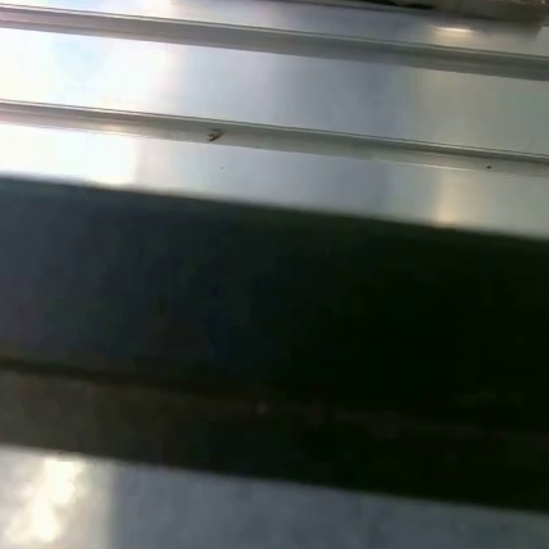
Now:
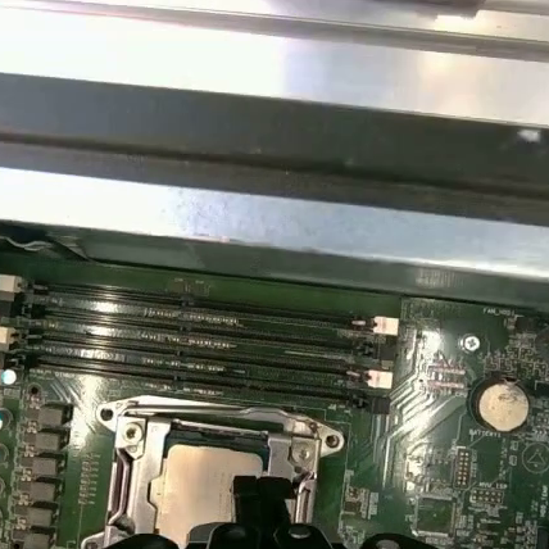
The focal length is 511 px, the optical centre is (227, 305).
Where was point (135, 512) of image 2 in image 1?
out of view
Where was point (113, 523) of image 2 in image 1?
out of view
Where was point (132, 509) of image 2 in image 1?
out of view
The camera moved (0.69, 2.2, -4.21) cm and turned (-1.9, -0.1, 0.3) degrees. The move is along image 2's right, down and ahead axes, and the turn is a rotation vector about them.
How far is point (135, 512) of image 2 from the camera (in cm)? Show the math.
In image 1: out of view, so can't triangulate
Estimated depth ≈ 21.0 cm
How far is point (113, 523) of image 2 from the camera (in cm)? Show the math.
In image 1: out of view, so can't triangulate
Estimated depth ≈ 21.1 cm
